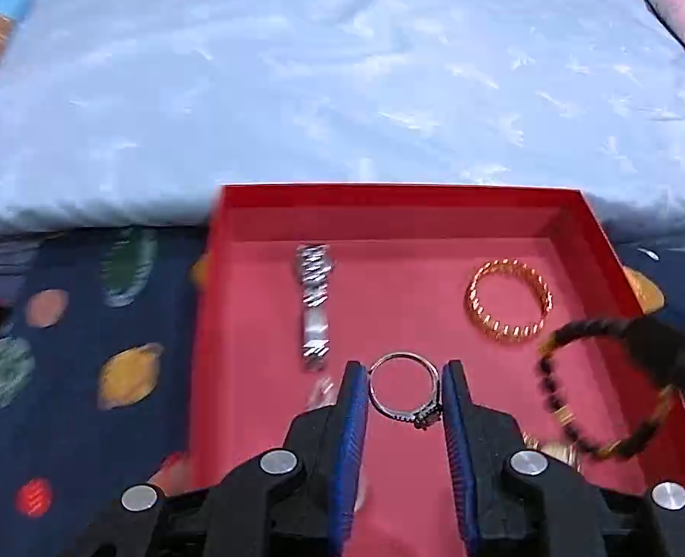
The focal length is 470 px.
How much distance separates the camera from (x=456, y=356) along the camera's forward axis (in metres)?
0.262

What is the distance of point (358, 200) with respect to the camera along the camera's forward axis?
28.2 centimetres

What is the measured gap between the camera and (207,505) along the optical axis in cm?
7.5

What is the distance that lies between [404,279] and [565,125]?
220 mm

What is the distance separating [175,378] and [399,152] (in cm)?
20.7

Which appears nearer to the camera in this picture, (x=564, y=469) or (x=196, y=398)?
(x=564, y=469)

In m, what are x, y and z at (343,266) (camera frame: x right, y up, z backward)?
(0.001, 0.007, -0.295)

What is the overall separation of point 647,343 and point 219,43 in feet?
1.373

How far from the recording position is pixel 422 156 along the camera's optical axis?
1.027 ft

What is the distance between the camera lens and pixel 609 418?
0.237 meters

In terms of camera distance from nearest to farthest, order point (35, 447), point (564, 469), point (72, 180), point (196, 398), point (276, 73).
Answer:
point (564, 469), point (196, 398), point (35, 447), point (72, 180), point (276, 73)

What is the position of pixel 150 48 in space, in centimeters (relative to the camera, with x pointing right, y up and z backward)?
(-19.0, 21.3, -37.8)

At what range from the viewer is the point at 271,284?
28.3 cm

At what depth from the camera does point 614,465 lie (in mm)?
218

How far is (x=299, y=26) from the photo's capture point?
1.382 ft

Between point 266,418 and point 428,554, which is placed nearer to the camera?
point 428,554

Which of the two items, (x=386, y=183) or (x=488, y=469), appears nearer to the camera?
(x=488, y=469)

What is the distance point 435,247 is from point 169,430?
0.203 m

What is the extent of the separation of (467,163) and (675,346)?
8.95 inches

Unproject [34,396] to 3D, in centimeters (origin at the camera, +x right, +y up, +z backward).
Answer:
(-18.7, -7.2, -22.8)

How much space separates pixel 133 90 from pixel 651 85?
1.925 ft

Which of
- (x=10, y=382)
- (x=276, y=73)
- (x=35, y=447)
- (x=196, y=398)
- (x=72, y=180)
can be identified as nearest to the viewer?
(x=196, y=398)

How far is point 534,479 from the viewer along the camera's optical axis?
0.230ft
